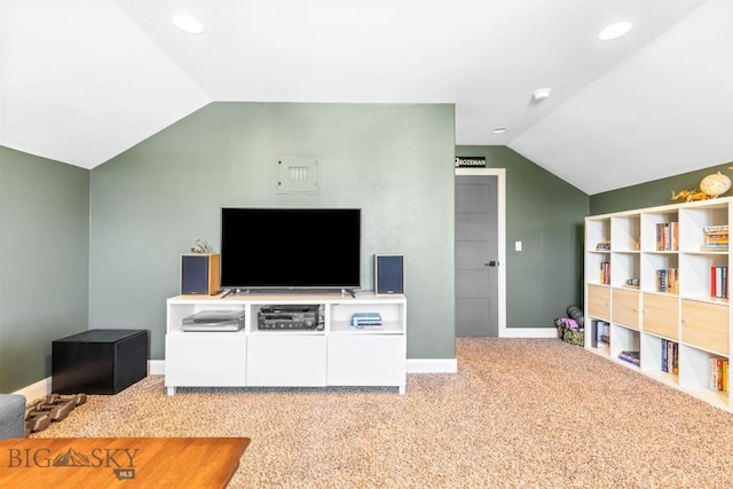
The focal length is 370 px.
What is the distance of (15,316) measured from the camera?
2469 mm

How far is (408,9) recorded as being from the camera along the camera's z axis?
1.99 m

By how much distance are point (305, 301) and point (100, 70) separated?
1.95 metres

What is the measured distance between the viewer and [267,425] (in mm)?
2207

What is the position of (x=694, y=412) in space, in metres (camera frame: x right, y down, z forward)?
(2.09, 1.07, 2.37)

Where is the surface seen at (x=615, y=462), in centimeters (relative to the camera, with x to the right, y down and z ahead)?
(123, 107, 183)

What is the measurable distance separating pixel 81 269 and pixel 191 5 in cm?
230

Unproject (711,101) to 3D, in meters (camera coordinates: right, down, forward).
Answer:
(2.24, -0.93, 2.41)

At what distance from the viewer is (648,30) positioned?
2.13 meters

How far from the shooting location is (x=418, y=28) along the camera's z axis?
84.5 inches

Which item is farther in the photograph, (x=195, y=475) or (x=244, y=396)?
(x=244, y=396)

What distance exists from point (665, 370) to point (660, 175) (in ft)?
5.58

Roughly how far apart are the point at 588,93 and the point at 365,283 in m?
2.34

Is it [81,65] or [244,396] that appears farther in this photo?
[244,396]

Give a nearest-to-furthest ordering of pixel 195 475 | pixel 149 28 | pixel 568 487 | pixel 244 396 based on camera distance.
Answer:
pixel 195 475 < pixel 568 487 < pixel 149 28 < pixel 244 396

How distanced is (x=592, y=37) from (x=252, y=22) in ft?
6.55

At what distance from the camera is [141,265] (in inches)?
124

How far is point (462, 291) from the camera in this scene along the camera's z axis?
14.7 ft

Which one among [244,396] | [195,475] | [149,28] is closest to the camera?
[195,475]

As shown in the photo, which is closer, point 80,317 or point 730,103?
point 730,103

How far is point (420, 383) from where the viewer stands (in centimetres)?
291

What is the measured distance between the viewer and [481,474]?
1.73 meters

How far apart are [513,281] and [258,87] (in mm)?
3463
